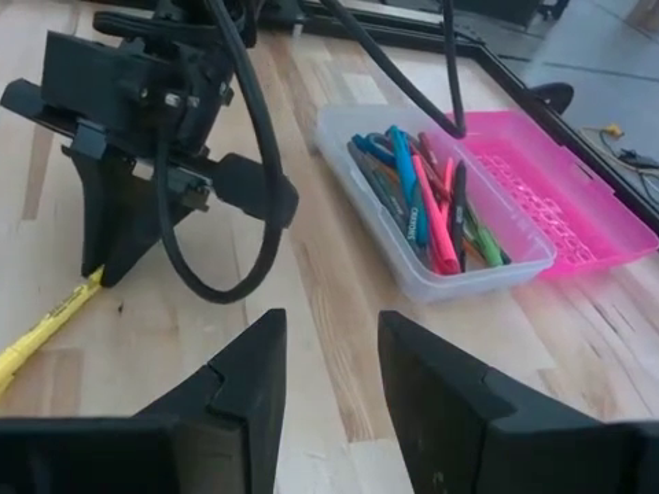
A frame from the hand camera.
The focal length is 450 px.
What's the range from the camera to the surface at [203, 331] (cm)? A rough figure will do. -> I'd say 27 cm.
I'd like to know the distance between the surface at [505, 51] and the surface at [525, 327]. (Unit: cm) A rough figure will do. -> About 366 cm, straight-line.
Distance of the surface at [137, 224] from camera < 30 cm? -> yes
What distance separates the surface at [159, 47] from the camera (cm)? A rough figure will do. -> It's roughly 23 cm from the lens.
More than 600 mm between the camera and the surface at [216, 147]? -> no
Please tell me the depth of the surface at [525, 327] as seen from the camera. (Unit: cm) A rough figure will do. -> About 35 cm from the camera.
